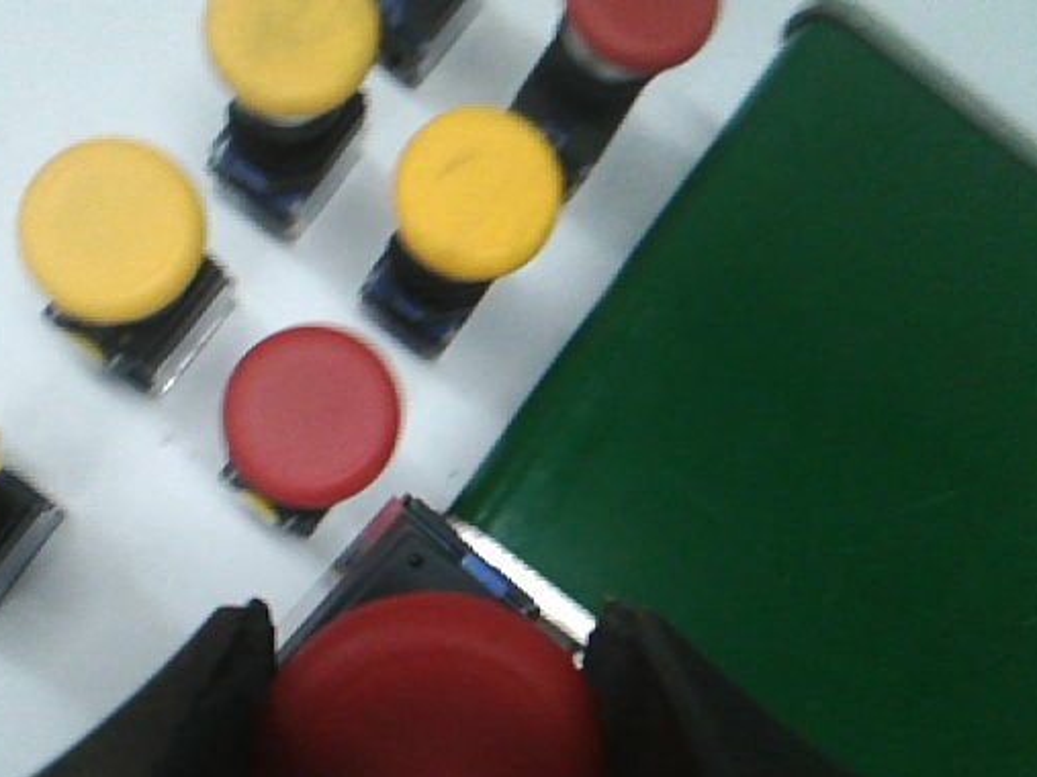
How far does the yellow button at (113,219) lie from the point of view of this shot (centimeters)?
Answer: Approximately 21.2 centimetres.
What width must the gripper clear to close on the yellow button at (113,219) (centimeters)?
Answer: About 3.8 centimetres.
